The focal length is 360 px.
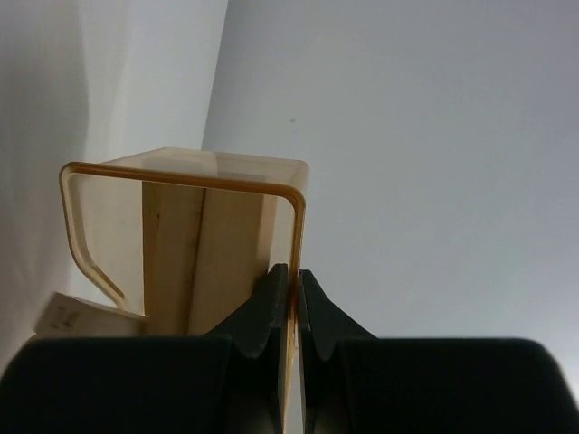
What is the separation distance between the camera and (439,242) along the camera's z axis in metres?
0.675

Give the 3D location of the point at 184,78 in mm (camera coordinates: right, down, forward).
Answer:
(-108, -138, 340)

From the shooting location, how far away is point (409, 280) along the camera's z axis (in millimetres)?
715

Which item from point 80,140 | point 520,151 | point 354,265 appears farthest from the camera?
point 354,265

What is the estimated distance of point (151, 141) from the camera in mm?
286

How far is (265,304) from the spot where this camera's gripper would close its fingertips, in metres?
0.051

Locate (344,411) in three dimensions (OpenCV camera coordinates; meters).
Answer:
(0.004, 0.017, 0.032)

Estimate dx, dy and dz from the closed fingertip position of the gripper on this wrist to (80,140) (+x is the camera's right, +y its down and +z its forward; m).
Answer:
(-0.097, -0.059, 0.014)

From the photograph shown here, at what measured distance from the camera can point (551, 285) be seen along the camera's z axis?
27.41 inches

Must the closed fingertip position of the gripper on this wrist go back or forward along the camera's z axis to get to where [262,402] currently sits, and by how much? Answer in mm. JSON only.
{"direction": "back", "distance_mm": 91}

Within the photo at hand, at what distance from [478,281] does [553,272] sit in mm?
141

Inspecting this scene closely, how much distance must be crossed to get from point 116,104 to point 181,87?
161mm

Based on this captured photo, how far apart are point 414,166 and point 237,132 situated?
313 mm

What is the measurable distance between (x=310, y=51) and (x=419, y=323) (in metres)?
0.579

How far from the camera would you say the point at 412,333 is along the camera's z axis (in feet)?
2.542

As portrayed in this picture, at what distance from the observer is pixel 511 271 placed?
68.8 cm

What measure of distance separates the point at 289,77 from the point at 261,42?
0.066m

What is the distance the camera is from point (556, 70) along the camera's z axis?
537mm

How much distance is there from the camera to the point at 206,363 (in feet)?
0.107

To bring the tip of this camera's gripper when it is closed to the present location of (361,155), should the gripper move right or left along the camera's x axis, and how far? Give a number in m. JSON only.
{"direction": "right", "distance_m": 0.116}

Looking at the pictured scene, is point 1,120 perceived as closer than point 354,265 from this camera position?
Yes

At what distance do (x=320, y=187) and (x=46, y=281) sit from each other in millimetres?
514

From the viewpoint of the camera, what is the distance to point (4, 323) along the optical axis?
14.1 cm

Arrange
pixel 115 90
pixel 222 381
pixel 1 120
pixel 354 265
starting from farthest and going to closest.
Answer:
pixel 354 265
pixel 115 90
pixel 1 120
pixel 222 381

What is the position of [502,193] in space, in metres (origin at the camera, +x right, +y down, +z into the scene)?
(0.366, -0.049, 0.626)

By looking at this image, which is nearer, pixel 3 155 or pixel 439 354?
pixel 439 354

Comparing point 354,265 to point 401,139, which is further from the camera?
point 354,265
